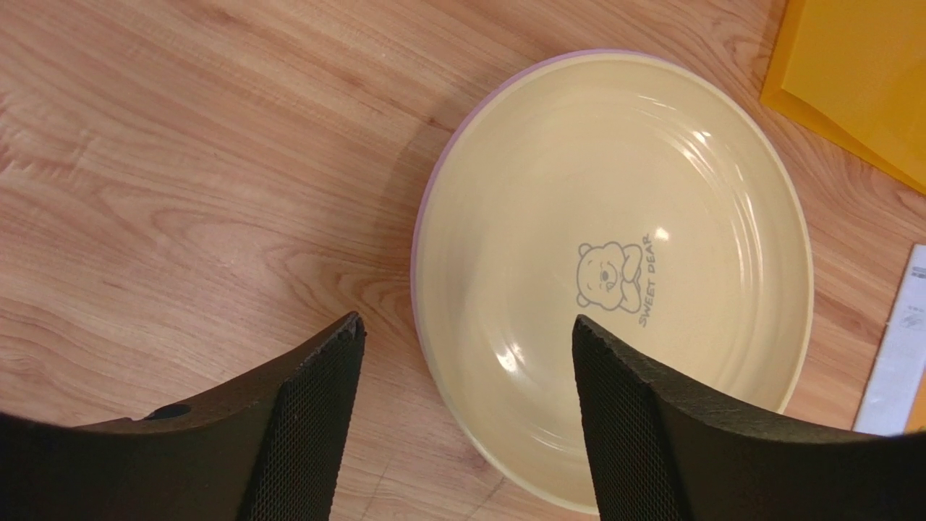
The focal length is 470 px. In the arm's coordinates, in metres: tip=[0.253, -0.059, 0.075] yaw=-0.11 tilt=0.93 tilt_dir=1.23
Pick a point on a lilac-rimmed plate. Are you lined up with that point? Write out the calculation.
Lilac-rimmed plate: pixel (419, 223)
Spot straight below the gripper: (439, 314)
Gap right in the picture ≈ -0.009 m
Gap up in the picture ≈ 0.035 m
Picture right, in the arm's axes = (cos(yaw), sin(yaw)) = (cos(-0.11), sin(-0.11)) = (0.994, -0.110)
Picture up, in the arm's axes = (-sin(yaw), cos(yaw)) = (0.110, 0.994)
Move = gap right × picture right + gap up × picture up = -0.009 × (0.994, -0.110) + 0.035 × (0.110, 0.994) = (-0.005, 0.036) m
New position = tip + move = (0.253, -0.059) + (-0.005, 0.036) = (0.248, -0.023) m
Distance to move = √((-0.005)² + 0.036²) = 0.036 m
Lined up (within 0.02 m)? 0.036 ≥ 0.02, so no
